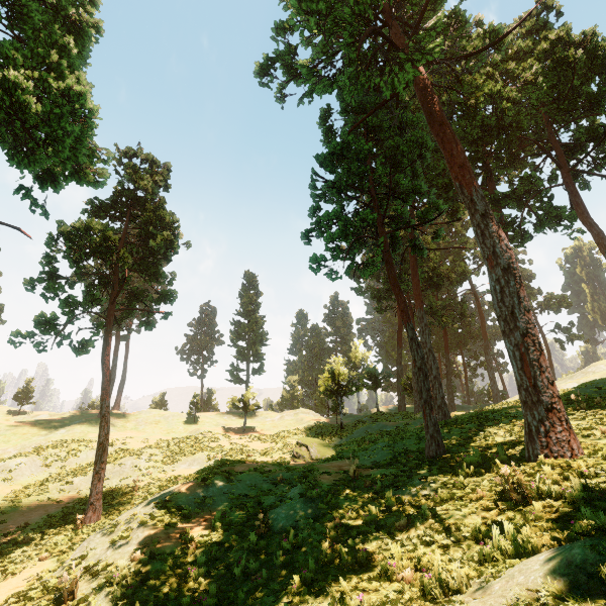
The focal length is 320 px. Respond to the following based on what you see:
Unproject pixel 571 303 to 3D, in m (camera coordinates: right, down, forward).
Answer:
(45.41, 0.05, 55.39)

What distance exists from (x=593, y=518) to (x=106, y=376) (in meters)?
20.6

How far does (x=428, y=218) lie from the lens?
18.2m

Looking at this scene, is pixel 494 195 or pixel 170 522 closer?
pixel 170 522

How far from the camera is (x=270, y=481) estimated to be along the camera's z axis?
48.8 ft

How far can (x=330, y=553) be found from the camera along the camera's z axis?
8.01 metres

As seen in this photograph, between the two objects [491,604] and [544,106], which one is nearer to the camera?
[491,604]

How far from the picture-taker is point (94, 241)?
19.5 meters

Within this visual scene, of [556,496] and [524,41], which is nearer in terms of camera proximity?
[556,496]

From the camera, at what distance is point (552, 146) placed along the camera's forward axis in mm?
23592

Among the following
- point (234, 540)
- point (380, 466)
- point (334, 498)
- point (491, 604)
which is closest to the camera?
point (491, 604)

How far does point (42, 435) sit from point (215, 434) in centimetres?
1714

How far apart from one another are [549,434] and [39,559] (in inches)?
783

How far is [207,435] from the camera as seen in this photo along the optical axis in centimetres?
3282

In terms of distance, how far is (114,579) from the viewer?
8.69 meters

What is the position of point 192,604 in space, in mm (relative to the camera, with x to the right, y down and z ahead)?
(-2567, 6976, 7565)

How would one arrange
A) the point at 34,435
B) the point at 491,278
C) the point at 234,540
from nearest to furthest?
1. the point at 234,540
2. the point at 491,278
3. the point at 34,435

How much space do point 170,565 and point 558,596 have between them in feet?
32.3

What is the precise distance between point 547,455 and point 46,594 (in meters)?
15.5

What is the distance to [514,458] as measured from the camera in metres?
11.0

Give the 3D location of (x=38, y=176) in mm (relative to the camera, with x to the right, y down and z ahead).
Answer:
(-11909, -5718, 14315)

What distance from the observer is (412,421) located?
26893 mm

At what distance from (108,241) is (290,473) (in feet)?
51.6
